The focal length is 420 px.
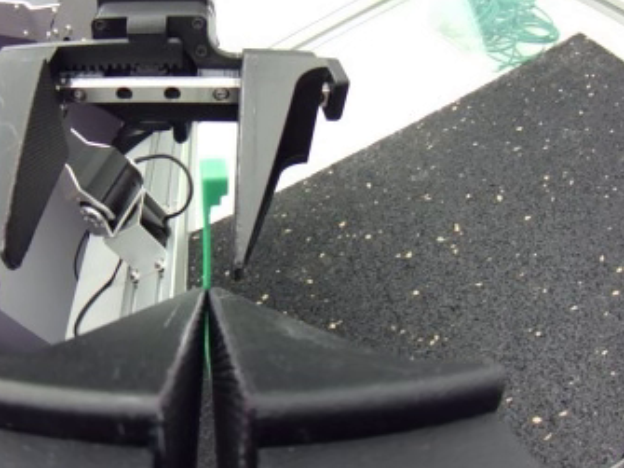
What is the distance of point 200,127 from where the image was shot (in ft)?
2.44

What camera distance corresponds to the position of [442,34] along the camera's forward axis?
22.08 inches

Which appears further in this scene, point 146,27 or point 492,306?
point 492,306

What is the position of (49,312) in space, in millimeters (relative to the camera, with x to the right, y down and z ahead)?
(-997, 335, 1403)

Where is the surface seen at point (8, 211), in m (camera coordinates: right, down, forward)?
(-0.089, -0.005, 0.102)

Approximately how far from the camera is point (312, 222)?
0.46m

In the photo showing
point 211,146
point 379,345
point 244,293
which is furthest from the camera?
point 211,146

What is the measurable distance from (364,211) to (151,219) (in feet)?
0.82

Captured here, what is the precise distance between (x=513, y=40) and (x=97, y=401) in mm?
538

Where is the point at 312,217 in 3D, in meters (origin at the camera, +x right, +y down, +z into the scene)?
(0.000, -0.018, 0.460)

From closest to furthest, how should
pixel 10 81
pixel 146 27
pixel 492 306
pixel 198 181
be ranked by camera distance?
pixel 10 81
pixel 146 27
pixel 492 306
pixel 198 181

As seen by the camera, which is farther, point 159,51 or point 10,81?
point 159,51

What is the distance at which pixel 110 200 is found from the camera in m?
0.42

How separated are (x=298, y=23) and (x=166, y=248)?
505 millimetres

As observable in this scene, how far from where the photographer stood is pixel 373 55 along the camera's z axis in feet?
2.07

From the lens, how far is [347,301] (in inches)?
14.84

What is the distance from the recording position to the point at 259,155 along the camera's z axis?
0.12 metres

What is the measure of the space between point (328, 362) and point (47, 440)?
34mm

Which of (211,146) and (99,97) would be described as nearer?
(99,97)

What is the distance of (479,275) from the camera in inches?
13.11

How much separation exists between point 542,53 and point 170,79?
483mm

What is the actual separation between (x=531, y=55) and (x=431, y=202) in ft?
0.83

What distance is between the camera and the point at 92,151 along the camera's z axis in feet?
1.35
